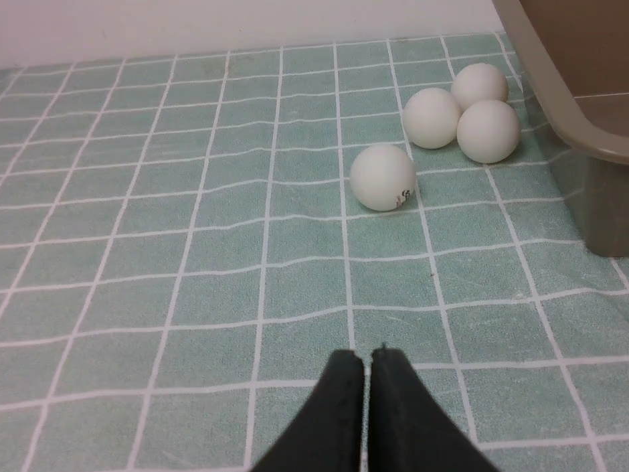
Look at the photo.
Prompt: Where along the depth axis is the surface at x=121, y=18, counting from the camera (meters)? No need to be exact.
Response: approximately 0.55 m

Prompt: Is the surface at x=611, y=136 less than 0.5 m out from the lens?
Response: yes

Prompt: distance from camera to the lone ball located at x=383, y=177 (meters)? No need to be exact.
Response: approximately 0.35 m

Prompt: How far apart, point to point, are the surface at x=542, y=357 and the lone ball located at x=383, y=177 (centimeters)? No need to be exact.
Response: approximately 14 cm

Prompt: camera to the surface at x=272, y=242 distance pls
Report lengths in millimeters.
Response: approximately 354 mm

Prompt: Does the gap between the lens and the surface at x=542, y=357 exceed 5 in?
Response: yes

